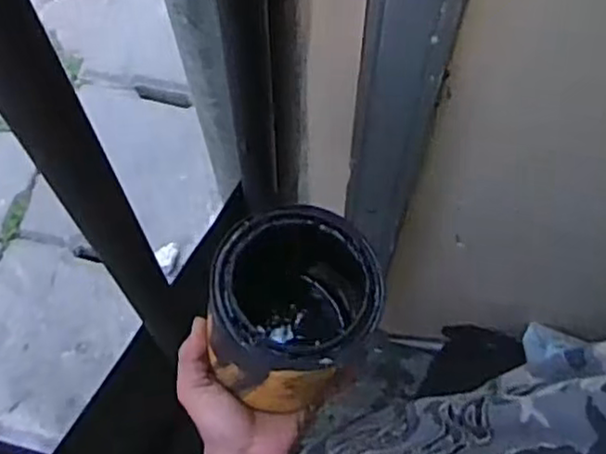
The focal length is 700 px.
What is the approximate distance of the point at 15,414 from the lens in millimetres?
1578

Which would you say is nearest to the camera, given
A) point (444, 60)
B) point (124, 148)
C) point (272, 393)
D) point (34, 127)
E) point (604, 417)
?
point (604, 417)

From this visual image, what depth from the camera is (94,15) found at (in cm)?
204.2

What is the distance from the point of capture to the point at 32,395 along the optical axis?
1.606 m

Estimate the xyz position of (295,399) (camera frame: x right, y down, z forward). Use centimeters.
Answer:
(-0.6, 12.9, 52.2)

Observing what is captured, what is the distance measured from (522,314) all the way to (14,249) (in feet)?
3.948

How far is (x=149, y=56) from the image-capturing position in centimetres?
196.0

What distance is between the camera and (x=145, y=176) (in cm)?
184.8

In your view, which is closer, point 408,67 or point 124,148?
point 408,67

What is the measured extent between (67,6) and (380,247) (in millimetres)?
1508

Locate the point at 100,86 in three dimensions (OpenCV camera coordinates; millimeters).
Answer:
(-558, -388, 1915)

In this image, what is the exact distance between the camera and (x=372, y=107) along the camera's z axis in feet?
2.286

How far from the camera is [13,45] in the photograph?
331 mm

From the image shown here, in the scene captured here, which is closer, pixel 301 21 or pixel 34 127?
pixel 34 127

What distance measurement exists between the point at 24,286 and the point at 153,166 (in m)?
0.448

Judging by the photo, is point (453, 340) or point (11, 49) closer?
point (11, 49)

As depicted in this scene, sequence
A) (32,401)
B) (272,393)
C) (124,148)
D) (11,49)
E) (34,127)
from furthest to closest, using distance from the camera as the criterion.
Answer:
(124,148)
(32,401)
(272,393)
(34,127)
(11,49)

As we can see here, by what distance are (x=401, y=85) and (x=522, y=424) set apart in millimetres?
426

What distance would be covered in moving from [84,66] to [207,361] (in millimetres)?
1622

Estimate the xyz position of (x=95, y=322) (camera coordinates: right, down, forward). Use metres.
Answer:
(-0.501, 0.232, 1.675)

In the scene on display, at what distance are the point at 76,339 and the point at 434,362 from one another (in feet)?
2.773

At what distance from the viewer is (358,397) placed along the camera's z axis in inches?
57.14

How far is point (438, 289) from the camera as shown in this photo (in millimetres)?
1356
